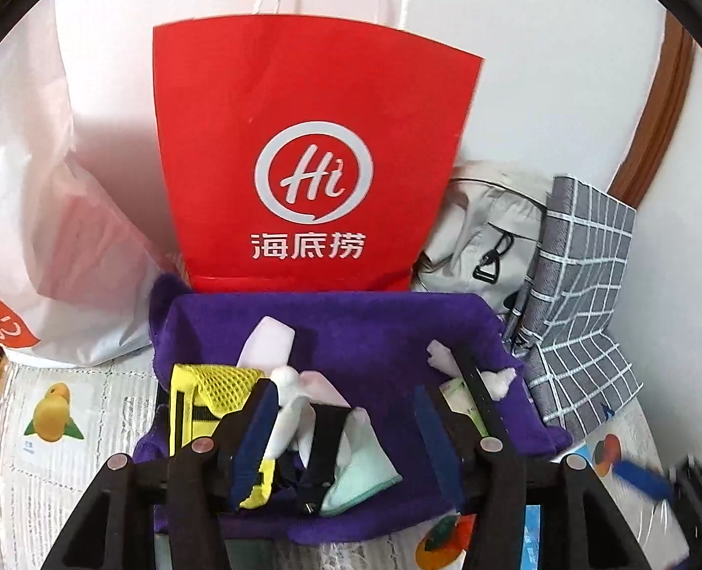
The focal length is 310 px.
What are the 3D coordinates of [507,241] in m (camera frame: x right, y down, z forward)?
(0.172, -0.051, 0.304)

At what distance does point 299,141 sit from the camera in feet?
0.622

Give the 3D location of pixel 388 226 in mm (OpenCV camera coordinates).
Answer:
(33, -51, 259)

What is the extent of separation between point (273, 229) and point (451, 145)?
15.7cm

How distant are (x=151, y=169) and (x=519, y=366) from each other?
0.440 metres

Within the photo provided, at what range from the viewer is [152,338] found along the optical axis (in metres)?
0.233

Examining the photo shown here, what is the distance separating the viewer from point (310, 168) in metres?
0.206

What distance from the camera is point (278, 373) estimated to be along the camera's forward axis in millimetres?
168

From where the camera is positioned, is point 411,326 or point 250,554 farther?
point 411,326

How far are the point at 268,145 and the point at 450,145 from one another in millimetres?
138

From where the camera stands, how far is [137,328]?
0.227 metres

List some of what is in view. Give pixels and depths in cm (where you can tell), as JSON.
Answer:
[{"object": "standing red paper bag", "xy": [312, 161], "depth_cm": 20.3}, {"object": "printed table cover", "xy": [79, 440]}]

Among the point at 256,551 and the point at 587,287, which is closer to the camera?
the point at 256,551

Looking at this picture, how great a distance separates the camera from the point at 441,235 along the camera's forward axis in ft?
1.047

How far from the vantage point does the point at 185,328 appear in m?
0.247

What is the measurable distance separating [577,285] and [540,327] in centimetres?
6.8

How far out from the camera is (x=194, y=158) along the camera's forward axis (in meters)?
0.180
